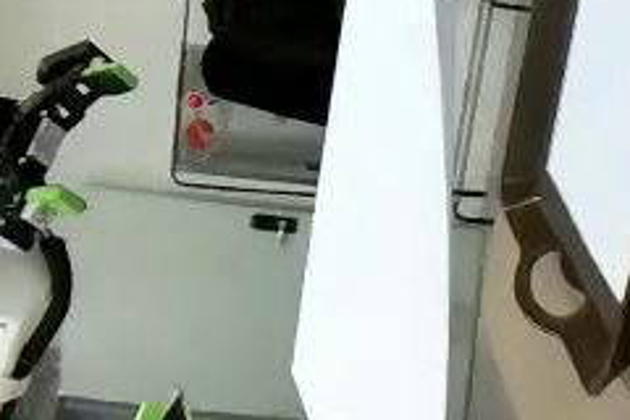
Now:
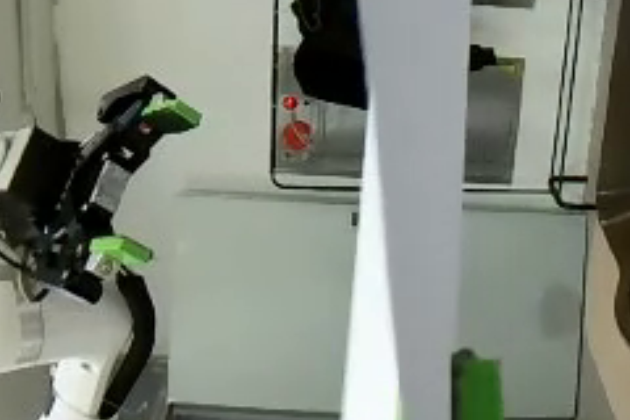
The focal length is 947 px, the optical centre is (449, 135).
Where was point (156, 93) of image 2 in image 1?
[95, 57]
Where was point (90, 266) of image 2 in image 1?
[26, 215]
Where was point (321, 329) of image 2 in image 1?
[214, 328]
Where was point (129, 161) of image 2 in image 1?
[65, 120]
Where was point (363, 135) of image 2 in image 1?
[266, 136]
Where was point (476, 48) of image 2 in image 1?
hidden
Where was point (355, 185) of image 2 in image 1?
[255, 186]
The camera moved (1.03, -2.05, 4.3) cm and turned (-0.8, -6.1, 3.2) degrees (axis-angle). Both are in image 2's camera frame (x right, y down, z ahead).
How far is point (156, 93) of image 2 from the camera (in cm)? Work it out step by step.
Same point in image 1: (95, 57)
Lens distortion: too large to triangulate
Estimated depth: about 60.7 cm
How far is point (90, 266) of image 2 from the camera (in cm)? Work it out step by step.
Same point in image 1: (26, 215)
Lens distortion: too large to triangulate
Estimated depth: about 57.6 cm
